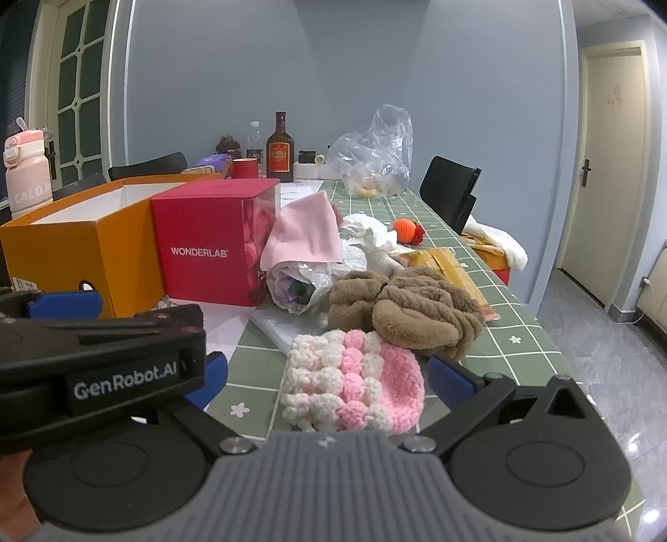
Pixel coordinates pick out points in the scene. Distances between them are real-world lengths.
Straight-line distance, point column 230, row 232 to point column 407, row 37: 1169 millimetres.
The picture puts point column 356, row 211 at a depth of 709 millimetres.
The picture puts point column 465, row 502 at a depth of 38 millimetres.
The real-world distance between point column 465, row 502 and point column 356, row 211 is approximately 700 millimetres.
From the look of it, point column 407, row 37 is 924 millimetres from the camera.
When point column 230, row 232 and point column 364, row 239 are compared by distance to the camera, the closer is point column 230, row 232.
